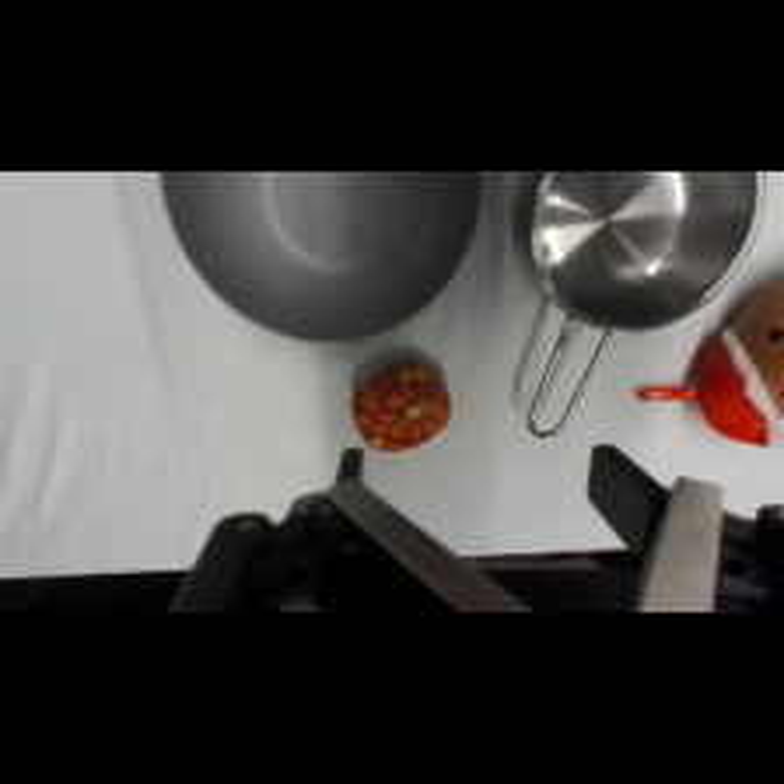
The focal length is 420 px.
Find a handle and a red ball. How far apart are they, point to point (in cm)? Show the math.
Handle: at (565, 372), depth ≈ 33.3 cm
Red ball: at (400, 404), depth ≈ 29.2 cm
Gap across the image ≈ 13.2 cm
Depth gap = 33.3 − 29.2 = 4.1 cm
Distance = √(gap across the image² + depth gap²) = √(13.2² + 4.1²) = 13.8 cm
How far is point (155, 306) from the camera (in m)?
0.313
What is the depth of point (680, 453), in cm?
35.5
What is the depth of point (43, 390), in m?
0.335
